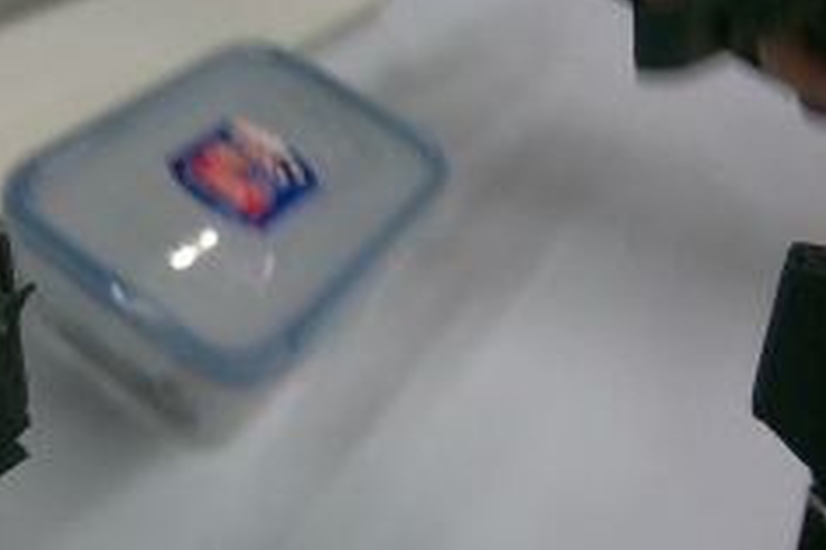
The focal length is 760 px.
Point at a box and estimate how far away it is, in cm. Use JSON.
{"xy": [208, 215], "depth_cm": 20.9}
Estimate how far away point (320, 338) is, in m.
0.200
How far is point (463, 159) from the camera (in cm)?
34.0
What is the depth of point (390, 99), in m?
0.355
